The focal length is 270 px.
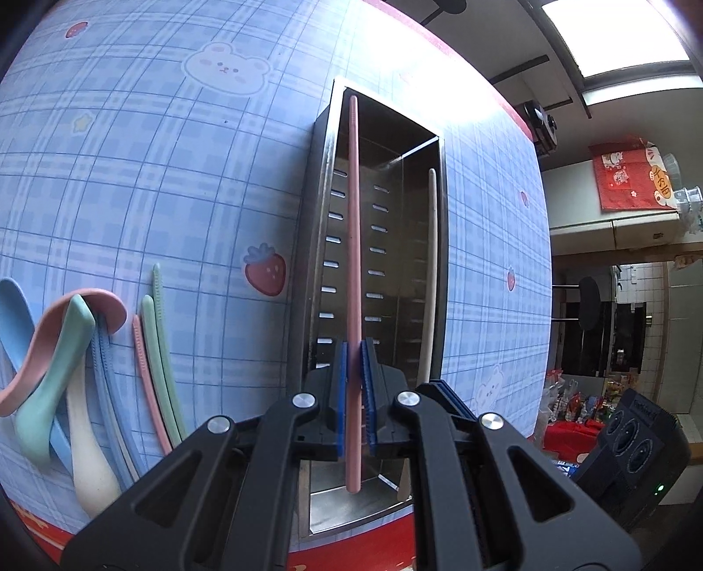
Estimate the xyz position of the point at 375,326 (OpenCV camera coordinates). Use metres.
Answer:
(0.017, 0.031, 0.186)

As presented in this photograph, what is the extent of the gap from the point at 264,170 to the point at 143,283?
0.096 meters

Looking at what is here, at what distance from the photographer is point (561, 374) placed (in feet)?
7.452

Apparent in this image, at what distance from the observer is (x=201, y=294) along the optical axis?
0.128 metres

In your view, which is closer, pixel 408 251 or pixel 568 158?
pixel 408 251

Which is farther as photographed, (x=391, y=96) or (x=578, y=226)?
(x=578, y=226)

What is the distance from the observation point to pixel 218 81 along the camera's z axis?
0.422 ft

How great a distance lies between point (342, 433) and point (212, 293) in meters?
0.102

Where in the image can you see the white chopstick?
[431, 263]

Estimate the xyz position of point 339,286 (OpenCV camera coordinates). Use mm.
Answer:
(-7, 3, 171)

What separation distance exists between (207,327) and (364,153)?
0.525 feet

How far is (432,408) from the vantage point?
0.073 metres

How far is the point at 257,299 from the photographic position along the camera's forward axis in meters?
0.145

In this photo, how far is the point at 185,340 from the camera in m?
0.122

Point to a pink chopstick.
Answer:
[352,245]

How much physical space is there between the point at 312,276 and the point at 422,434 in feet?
0.268

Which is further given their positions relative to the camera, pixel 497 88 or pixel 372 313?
pixel 497 88

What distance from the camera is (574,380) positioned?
214.2 centimetres

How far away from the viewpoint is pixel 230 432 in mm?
61

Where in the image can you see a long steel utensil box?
(325, 185)
